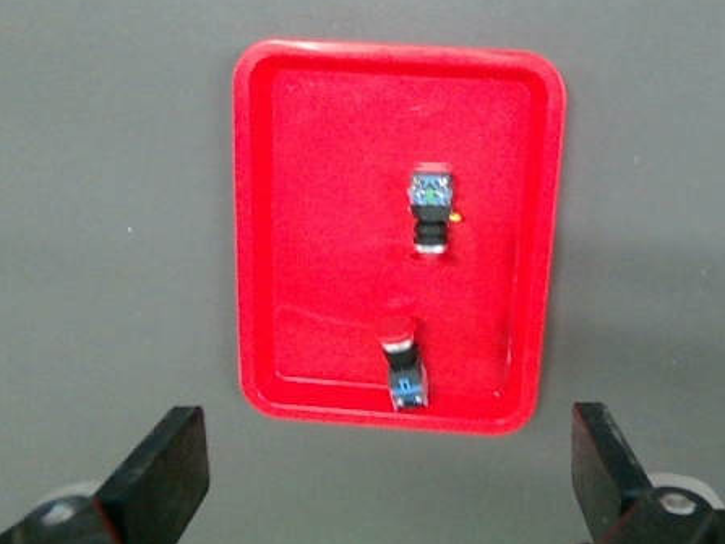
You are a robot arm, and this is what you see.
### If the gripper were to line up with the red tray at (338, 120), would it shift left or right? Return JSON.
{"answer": "left"}

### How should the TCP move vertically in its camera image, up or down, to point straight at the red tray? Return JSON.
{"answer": "up"}

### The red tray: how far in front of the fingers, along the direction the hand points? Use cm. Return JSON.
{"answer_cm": 37.9}

